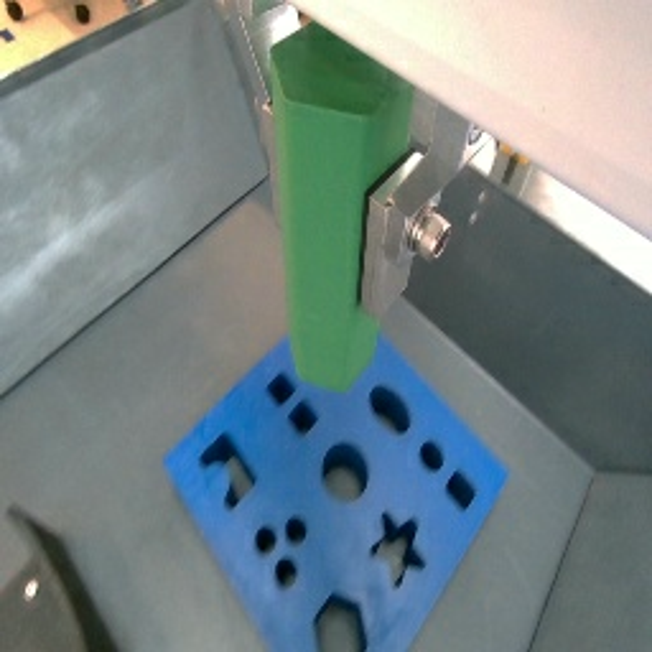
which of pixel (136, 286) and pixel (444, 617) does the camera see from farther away pixel (136, 286)
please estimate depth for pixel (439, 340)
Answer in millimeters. 481 millimetres
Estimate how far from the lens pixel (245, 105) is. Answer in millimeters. 572 millimetres
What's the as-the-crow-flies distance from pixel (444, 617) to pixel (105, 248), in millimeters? 480 millimetres
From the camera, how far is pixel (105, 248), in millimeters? 486 millimetres
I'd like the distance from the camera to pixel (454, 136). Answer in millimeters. 93 millimetres
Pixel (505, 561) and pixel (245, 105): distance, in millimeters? 534 millimetres
